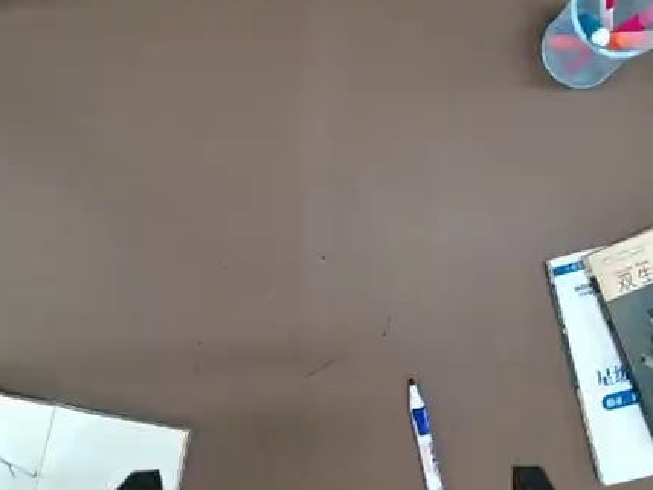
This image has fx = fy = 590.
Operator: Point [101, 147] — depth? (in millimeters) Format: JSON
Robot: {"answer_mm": 645}
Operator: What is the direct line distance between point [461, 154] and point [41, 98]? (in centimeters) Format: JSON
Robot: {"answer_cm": 44.8}
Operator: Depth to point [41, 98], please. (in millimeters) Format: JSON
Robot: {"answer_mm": 654}
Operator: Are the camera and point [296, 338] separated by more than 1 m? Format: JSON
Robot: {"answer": false}
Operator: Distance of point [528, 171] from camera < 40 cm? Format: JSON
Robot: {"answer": false}
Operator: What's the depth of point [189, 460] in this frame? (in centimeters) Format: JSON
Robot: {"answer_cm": 61.5}
